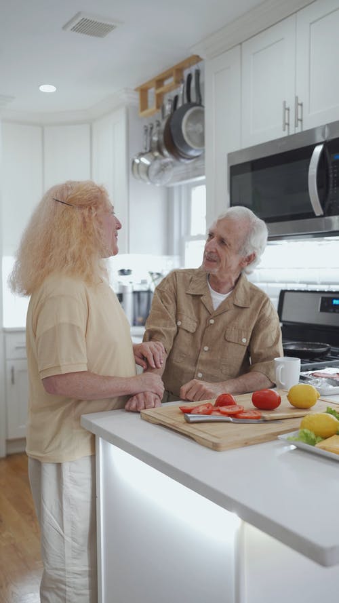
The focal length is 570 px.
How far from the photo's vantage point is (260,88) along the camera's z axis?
9.25ft

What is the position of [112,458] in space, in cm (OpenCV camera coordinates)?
(-15, 40, 145)

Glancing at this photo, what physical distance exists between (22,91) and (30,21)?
118cm

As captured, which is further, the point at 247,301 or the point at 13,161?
the point at 13,161

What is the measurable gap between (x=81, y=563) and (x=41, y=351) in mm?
602

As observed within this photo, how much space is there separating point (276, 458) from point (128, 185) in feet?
10.8

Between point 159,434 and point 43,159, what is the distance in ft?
12.3

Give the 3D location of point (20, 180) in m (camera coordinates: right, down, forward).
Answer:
(-1.19, -0.97, 4.54)

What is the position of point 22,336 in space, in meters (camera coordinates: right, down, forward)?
(-1.06, 0.25, 4.08)

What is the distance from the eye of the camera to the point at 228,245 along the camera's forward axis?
1.99 meters

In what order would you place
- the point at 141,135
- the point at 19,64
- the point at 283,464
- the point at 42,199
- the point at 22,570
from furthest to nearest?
the point at 141,135
the point at 19,64
the point at 22,570
the point at 42,199
the point at 283,464

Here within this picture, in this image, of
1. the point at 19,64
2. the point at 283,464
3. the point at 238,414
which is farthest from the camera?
the point at 19,64

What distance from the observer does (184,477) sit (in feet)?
3.53

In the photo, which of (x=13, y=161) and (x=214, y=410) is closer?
(x=214, y=410)

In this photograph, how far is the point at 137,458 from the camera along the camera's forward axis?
4.05 feet

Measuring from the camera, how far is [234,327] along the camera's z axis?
1.94m

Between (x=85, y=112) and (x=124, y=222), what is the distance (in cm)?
104

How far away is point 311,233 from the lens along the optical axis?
255cm

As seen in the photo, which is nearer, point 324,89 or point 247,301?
point 247,301

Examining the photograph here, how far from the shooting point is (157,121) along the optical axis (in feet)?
12.3

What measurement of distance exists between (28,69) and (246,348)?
2.63 metres

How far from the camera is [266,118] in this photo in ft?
9.14

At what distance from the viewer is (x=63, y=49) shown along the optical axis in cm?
332
